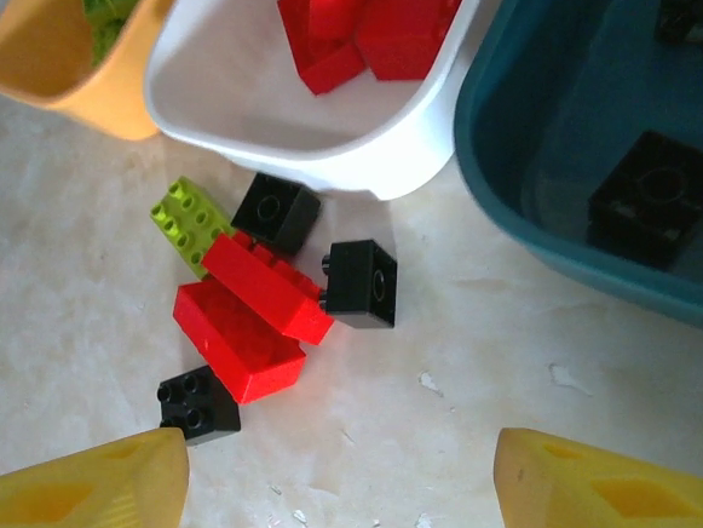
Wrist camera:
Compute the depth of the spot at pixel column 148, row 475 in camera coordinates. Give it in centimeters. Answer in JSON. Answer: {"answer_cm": 7.4}
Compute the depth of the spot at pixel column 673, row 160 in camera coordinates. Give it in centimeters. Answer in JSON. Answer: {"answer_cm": 16.4}
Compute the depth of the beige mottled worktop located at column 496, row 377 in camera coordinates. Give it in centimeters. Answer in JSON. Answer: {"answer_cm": 18.8}
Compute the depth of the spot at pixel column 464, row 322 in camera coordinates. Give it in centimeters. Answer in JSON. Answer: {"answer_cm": 20.0}
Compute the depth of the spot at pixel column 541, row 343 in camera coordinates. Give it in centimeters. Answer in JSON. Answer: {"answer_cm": 18.5}
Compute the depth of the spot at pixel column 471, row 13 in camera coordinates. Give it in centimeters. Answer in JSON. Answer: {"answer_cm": 16.5}
